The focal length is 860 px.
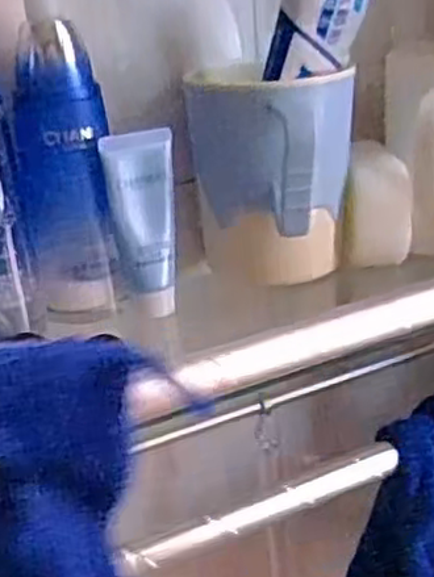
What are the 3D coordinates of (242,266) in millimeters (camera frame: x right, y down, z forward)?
(14, -12, 492)

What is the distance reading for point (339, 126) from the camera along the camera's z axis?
0.464 metres

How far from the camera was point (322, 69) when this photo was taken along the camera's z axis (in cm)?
44.0

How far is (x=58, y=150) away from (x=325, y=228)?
148 millimetres

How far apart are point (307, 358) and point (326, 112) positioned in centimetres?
18.2

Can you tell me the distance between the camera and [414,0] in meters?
0.575

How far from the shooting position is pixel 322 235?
0.477m

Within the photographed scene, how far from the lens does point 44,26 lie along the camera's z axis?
0.417m

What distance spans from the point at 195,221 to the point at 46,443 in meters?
0.271

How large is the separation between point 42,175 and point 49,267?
0.046 metres

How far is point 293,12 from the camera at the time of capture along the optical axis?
1.367 feet

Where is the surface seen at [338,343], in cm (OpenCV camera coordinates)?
(4.6, 2.1, 32.6)

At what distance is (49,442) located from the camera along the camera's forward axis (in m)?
0.243

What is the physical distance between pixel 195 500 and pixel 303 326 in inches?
10.44

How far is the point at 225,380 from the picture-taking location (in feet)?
0.997

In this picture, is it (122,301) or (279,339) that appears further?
(122,301)

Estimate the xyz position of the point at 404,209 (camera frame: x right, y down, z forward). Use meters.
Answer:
(0.101, -0.041, 0.477)

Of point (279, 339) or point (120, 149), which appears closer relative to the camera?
point (279, 339)

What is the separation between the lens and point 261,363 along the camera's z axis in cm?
31.1

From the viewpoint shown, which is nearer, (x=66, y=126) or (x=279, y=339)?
(x=279, y=339)

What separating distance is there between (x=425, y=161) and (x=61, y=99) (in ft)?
0.613
